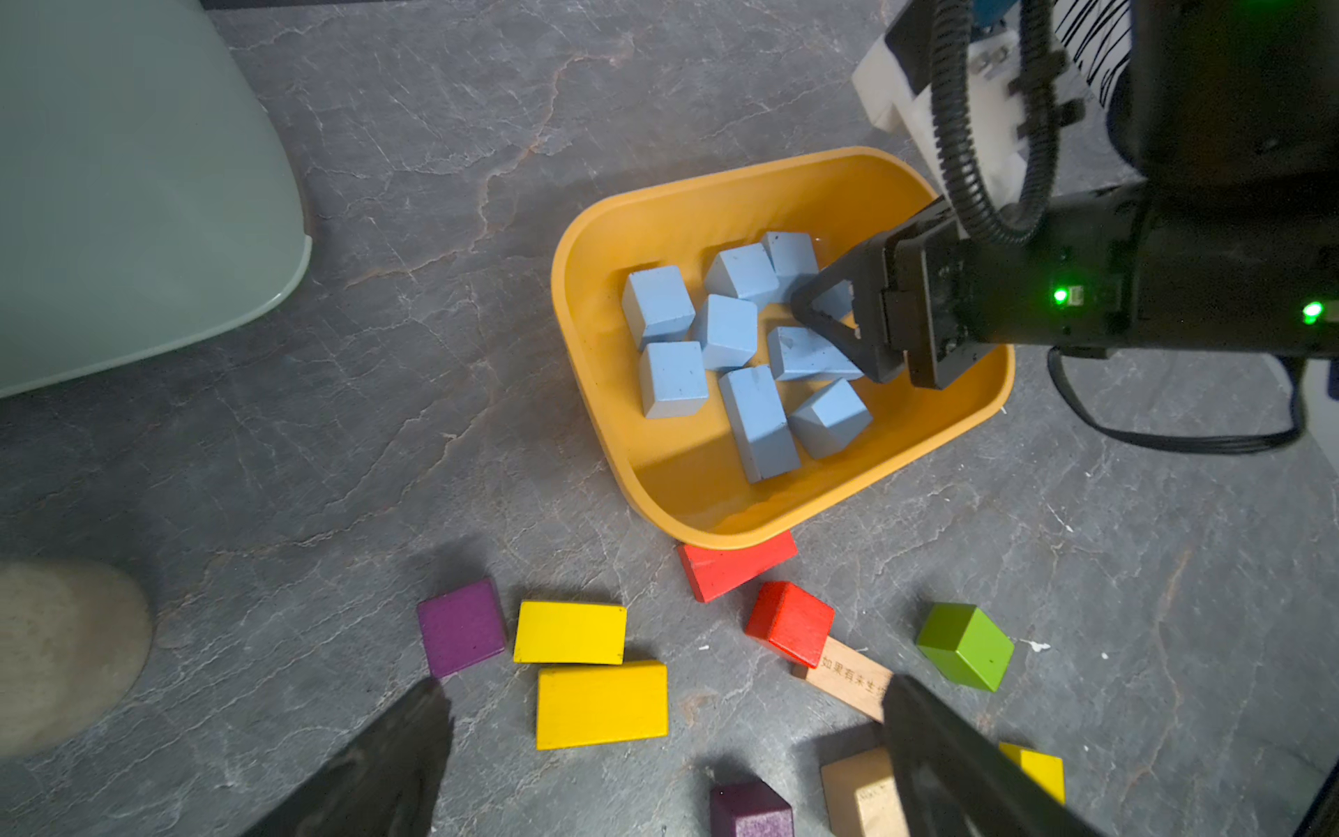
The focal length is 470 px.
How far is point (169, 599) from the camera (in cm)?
19.3
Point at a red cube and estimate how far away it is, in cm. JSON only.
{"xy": [792, 620], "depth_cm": 22.9}
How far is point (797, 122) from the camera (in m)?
0.364
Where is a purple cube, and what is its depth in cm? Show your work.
Location: (462, 629)
Endpoints: (449, 593), (475, 663)
Apparent size = sqrt((475 - 449)^2 + (663 - 593)^2) = 75 px
Physical size: about 2.9 cm
Distance from the camera = focal length * physical size / apparent size = 470 * 2.9 / 75 = 18.2 cm
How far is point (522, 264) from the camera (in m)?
0.272
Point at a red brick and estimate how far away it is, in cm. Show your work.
Location: (718, 570)
Endpoints: (687, 575), (792, 536)
Apparent size = sqrt((792 - 687)^2 + (575 - 536)^2) = 112 px
Physical size: about 6.2 cm
Distance from the camera = focal length * physical size / apparent size = 470 * 6.2 / 112 = 26.0 cm
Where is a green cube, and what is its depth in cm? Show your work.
Location: (969, 649)
Endpoints: (949, 679), (983, 611)
Apparent size = sqrt((983 - 949)^2 + (679 - 611)^2) = 76 px
Physical size: about 4.2 cm
Distance from the camera = focal length * physical size / apparent size = 470 * 4.2 / 76 = 26.0 cm
